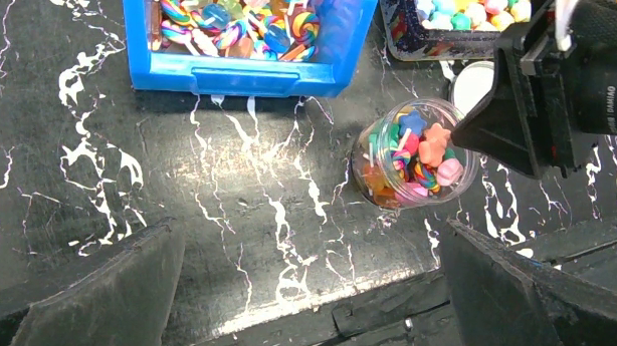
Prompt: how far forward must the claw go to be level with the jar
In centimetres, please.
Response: 13

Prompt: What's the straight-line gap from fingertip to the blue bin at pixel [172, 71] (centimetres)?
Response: 19

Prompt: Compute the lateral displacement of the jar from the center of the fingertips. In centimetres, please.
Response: 6 right

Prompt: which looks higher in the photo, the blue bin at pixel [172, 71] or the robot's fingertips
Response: the blue bin at pixel [172, 71]

